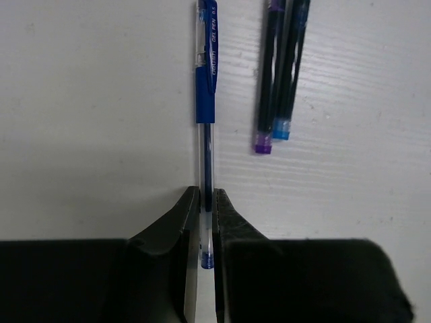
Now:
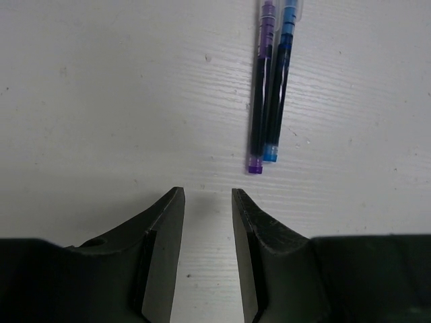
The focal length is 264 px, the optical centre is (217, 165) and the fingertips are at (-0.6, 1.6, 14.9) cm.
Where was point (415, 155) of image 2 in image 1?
out of view
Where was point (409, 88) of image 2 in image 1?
out of view
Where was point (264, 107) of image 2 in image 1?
[275, 75]
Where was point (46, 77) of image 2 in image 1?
[11, 36]
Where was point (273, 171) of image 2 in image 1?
[284, 151]
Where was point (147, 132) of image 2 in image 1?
[134, 105]
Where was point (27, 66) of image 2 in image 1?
out of view
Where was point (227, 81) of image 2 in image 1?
[231, 41]
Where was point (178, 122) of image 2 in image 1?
[170, 93]
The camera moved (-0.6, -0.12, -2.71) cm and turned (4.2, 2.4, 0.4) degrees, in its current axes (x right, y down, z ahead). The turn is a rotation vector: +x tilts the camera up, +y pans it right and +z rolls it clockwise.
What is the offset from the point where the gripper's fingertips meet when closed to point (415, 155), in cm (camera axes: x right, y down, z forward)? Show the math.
In image 1: out of view, so can't triangulate
Depth by eye ≈ 20.2 cm
Right of the camera ≈ 15.4 cm
Down from the camera ≈ -0.8 cm
Offset = (right, down, depth) - fingertips = (15.4, -0.8, 20.2) - (-0.6, 1.6, 14.9) = (16.0, -2.4, 5.3) cm
Between the fingers? no
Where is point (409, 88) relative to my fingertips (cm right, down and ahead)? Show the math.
In image 1: out of view, so can't triangulate
Depth by eye ≈ 19.7 cm
Right of the camera ≈ 14.5 cm
Down from the camera ≈ -5.8 cm
Offset = (right, down, depth) - fingertips = (14.5, -5.8, 19.7) - (-0.6, 1.6, 14.9) = (15.1, -7.4, 4.8) cm
Between the fingers? no
